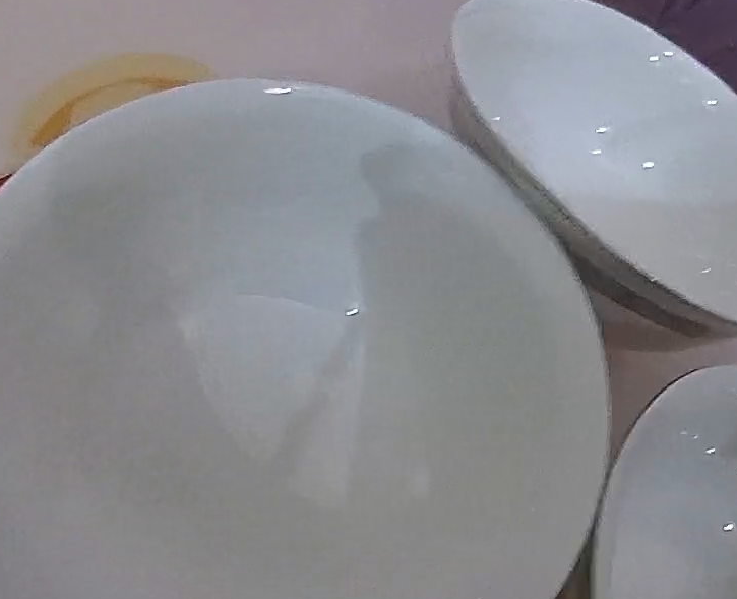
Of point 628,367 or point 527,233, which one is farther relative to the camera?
point 628,367

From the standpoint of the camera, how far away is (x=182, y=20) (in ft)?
0.883

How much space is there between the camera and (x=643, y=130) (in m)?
0.219

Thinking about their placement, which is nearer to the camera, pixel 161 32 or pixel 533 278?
pixel 533 278

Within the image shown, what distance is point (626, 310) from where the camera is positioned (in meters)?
0.157

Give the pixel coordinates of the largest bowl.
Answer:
(259, 407)

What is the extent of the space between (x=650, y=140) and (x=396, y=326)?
0.141 metres

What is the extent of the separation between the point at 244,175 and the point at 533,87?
115 millimetres

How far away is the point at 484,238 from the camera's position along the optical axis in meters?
0.137

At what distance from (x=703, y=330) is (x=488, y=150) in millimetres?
71

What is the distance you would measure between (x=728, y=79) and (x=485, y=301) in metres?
0.512

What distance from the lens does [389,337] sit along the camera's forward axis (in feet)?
0.445

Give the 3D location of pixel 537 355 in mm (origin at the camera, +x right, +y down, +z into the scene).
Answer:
(32, 10, 122)

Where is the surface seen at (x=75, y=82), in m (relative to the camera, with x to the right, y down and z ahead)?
(-0.120, -0.093, 0.235)

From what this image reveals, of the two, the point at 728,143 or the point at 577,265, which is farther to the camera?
the point at 728,143

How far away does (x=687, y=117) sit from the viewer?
21.9 centimetres

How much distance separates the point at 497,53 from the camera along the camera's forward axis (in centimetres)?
19.8

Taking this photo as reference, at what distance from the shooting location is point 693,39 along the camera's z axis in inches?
19.51
